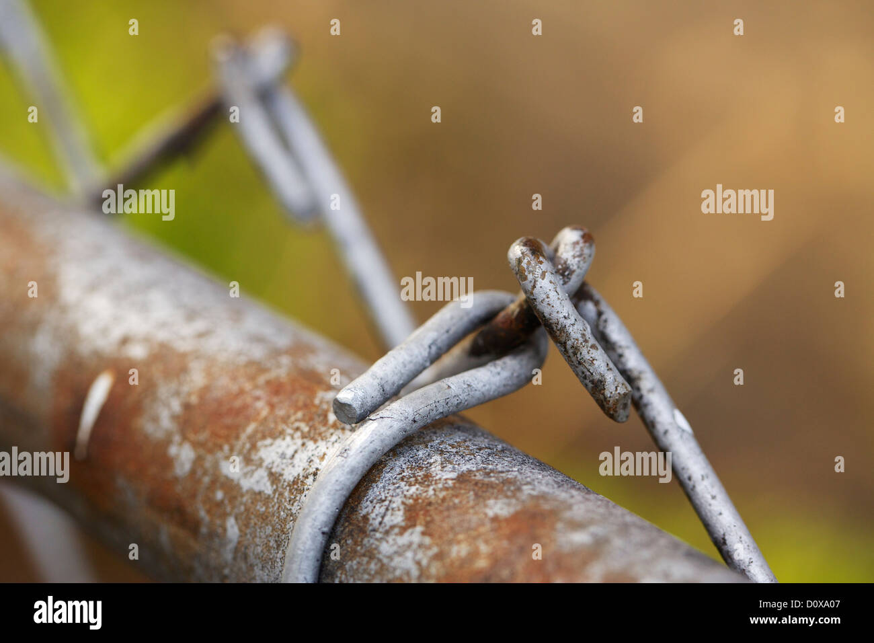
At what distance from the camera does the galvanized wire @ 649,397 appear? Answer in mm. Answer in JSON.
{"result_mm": 123}
